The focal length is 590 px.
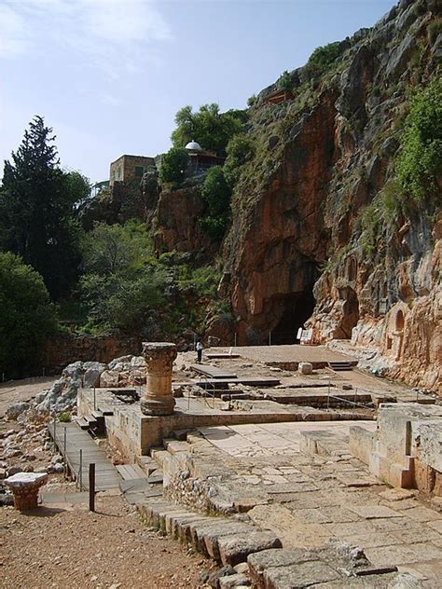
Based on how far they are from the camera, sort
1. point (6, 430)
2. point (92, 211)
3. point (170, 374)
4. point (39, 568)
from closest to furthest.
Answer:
1. point (39, 568)
2. point (170, 374)
3. point (6, 430)
4. point (92, 211)

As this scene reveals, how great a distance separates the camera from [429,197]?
20531 mm

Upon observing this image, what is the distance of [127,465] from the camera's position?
11609mm

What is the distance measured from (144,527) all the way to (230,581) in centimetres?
303

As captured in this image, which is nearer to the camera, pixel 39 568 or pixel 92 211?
pixel 39 568

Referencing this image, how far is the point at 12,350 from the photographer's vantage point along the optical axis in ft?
102

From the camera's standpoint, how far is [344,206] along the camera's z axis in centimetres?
3117

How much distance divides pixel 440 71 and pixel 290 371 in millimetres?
13885

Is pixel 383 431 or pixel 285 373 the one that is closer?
pixel 383 431

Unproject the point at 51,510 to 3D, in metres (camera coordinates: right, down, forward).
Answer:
(-2.59, 3.30, 9.02)

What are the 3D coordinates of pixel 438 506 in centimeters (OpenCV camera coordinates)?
(243, 237, 659)

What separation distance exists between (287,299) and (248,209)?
252 inches

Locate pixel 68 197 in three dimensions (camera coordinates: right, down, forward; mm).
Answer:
(-11201, -7159, 43344)

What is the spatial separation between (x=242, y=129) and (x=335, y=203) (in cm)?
2220

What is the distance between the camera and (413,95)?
24.8 m

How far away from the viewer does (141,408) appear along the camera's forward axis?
11.8 m

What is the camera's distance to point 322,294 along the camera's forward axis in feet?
103

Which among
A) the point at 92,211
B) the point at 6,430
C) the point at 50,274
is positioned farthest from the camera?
the point at 92,211

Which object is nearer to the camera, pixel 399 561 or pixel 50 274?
pixel 399 561

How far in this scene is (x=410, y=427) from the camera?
730 cm

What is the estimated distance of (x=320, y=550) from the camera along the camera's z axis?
504 centimetres

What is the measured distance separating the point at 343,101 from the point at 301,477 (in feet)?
91.6

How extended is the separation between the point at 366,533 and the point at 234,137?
4000 cm
